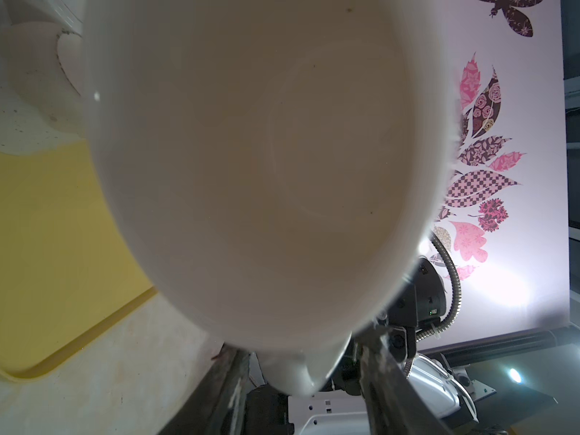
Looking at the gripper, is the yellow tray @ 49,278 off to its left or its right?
It's left for the yellow tray @ 49,278.
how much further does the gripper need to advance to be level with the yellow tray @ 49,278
123 millimetres from the fingertips.
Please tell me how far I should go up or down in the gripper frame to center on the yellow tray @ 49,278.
Move 76 millimetres down.
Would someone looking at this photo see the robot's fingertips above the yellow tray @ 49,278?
No.
